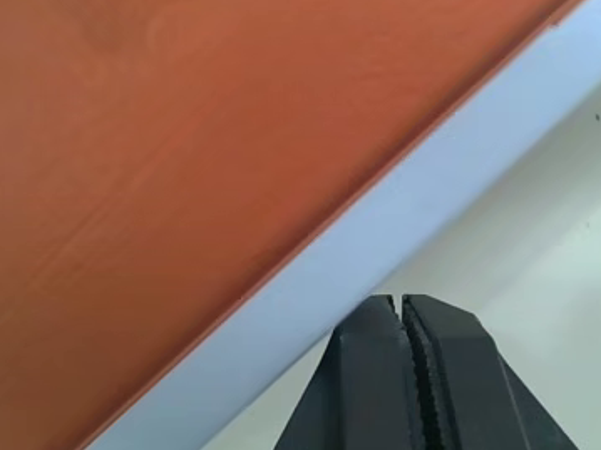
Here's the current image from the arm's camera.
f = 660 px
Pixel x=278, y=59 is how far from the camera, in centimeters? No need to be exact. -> Around 11cm.
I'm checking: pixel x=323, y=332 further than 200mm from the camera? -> No.
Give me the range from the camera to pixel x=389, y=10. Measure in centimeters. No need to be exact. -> Around 11cm.
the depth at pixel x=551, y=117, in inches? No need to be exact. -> Around 4in.
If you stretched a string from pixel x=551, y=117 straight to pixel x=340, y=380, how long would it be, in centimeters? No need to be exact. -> Around 5cm.
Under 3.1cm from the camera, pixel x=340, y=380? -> No.
